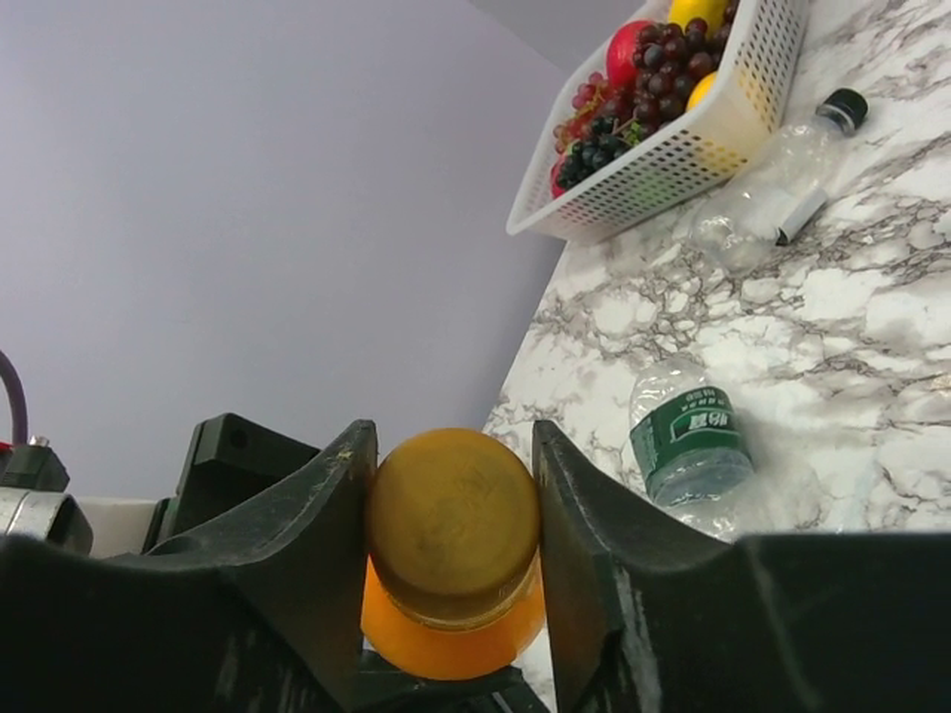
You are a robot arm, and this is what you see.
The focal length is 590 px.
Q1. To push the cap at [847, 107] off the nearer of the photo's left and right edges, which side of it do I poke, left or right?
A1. Left.

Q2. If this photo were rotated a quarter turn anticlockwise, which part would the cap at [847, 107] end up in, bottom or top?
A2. Top.

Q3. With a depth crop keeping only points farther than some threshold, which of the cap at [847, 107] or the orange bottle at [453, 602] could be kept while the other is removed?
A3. The cap.

